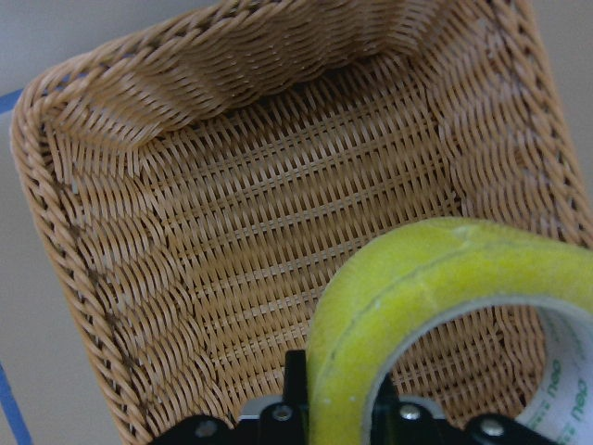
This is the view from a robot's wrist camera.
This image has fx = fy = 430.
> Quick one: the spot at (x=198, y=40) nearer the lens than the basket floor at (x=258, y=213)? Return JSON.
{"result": true}
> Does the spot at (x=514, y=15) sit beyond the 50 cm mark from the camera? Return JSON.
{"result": false}
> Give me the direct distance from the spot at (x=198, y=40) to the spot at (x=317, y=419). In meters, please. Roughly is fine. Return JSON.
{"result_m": 0.16}
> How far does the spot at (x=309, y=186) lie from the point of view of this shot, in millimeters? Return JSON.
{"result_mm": 260}
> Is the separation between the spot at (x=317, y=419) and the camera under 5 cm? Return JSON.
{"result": false}
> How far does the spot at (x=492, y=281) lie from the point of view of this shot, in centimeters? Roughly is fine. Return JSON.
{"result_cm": 12}
